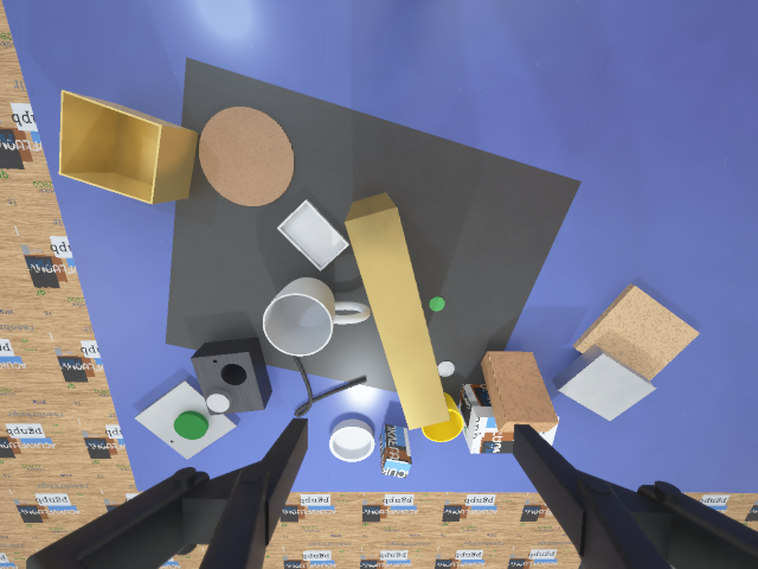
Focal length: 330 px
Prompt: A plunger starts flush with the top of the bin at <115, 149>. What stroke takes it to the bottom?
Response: Around 2.5 in

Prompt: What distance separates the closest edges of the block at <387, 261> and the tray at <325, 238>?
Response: Around 0.7 in

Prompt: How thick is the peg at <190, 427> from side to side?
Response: Around 1.7 in

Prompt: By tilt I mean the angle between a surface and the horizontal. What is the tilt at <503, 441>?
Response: Around 0°

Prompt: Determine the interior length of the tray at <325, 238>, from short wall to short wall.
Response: Around 2.6 in

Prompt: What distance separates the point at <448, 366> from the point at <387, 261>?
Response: Around 10.3 in

